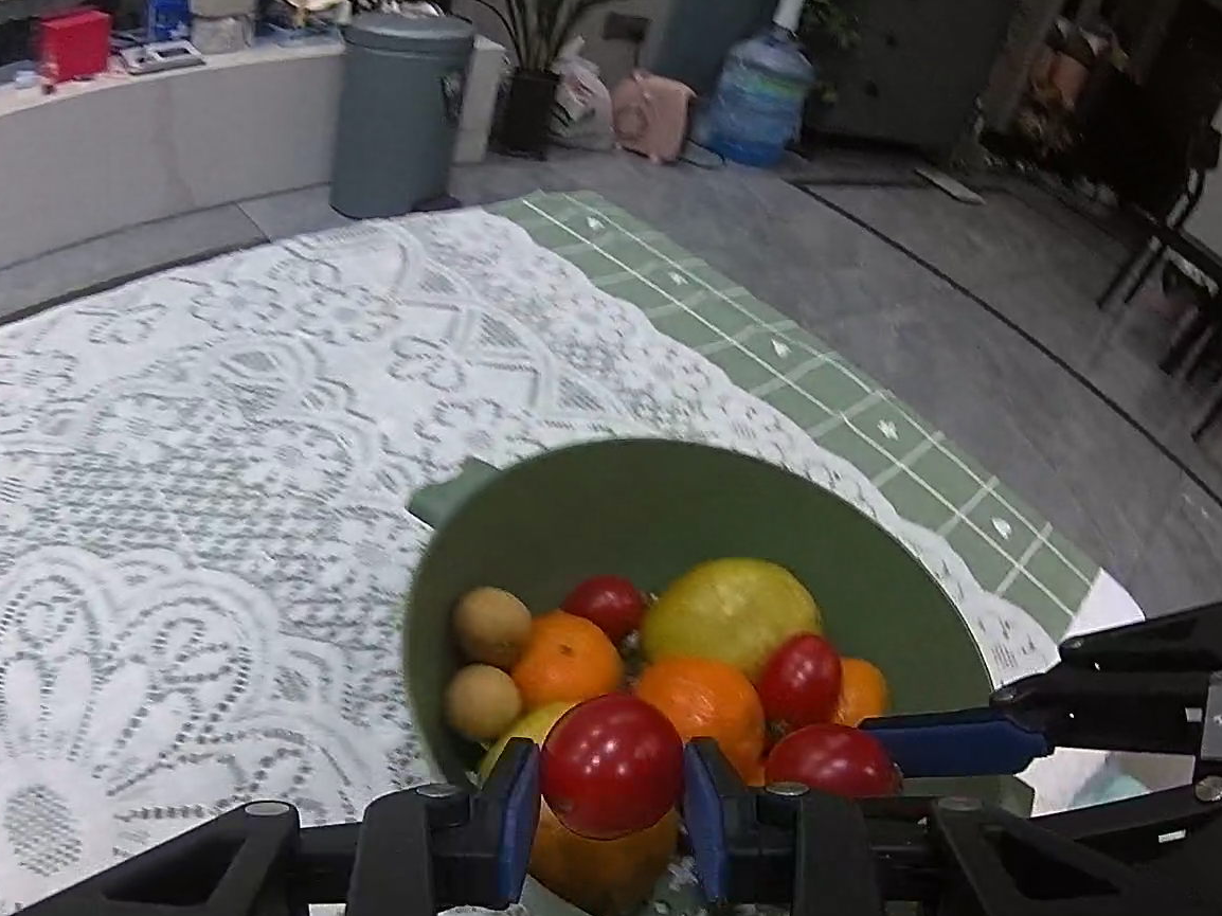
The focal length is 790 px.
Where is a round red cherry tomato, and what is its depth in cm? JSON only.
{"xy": [802, 677], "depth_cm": 25.2}
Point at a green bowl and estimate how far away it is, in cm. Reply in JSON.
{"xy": [643, 509], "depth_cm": 30.6}
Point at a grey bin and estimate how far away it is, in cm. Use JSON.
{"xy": [401, 99], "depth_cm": 121.3}
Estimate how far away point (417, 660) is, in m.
0.220
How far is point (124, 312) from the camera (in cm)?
40.3
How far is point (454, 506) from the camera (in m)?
0.247
